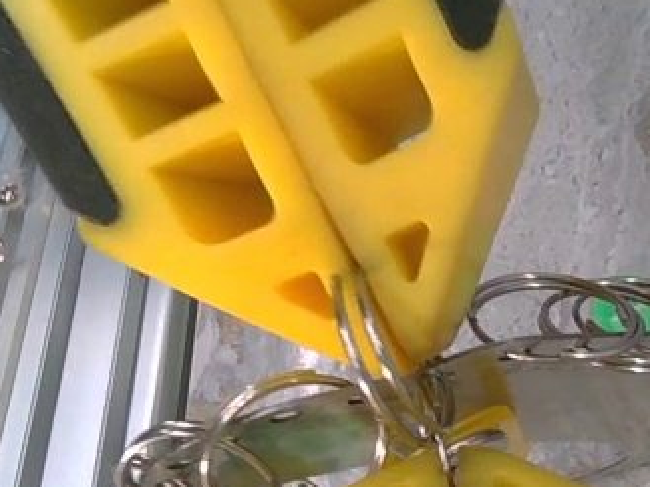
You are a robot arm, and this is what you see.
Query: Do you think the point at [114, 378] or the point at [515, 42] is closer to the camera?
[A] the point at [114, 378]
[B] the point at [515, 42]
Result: [B] the point at [515, 42]
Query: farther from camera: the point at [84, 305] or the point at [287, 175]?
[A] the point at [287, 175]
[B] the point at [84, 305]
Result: [B] the point at [84, 305]
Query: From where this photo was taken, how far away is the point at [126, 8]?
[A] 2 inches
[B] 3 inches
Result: [B] 3 inches
